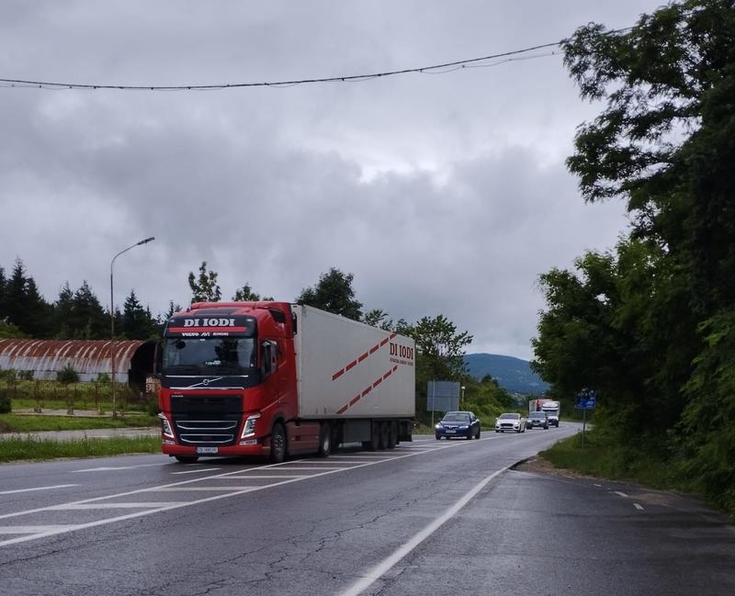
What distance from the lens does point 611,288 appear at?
3200 cm

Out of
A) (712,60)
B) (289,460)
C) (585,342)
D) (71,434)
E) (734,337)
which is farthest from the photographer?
(71,434)

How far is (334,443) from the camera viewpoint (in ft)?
91.0

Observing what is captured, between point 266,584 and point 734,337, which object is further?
point 734,337

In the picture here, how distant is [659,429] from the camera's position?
27.8 m

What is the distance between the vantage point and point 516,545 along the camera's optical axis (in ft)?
31.8

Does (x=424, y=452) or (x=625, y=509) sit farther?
(x=424, y=452)

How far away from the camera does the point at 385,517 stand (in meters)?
11.8

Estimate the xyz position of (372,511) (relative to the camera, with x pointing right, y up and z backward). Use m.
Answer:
(0.07, -2.77, -12.46)

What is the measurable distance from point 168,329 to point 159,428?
26.9m

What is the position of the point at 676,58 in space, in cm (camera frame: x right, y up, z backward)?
(663, 514, -2053)

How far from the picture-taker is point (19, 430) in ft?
126

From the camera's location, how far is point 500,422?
73250mm

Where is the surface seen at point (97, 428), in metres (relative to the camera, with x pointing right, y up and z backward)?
(-12.49, -6.04, -44.34)

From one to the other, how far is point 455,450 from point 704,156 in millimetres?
20224

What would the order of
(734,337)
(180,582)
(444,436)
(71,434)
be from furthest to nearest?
(444,436) > (71,434) > (734,337) > (180,582)

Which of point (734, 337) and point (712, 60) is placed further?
point (712, 60)

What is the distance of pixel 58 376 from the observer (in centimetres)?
7231

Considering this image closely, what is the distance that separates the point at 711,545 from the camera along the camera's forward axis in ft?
33.5

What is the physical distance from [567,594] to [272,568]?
2.37 m

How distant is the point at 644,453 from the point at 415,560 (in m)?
18.8

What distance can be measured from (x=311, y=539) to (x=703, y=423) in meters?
8.69

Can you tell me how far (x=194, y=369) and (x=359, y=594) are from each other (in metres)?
15.4
